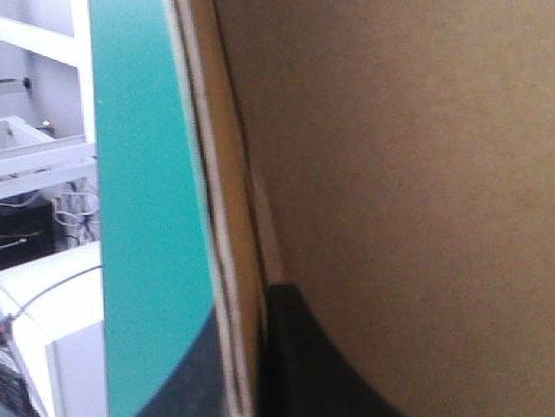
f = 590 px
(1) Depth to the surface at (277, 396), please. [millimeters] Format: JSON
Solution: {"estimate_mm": 94}
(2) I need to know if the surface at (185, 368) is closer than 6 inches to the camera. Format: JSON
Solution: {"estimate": true}
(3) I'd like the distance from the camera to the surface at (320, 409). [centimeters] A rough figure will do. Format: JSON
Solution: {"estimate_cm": 8}
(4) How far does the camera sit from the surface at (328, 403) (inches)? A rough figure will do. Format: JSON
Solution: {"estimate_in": 3}
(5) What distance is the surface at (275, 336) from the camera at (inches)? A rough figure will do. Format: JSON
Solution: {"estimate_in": 4}
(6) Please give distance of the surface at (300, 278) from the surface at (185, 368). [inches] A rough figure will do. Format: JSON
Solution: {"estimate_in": 3}
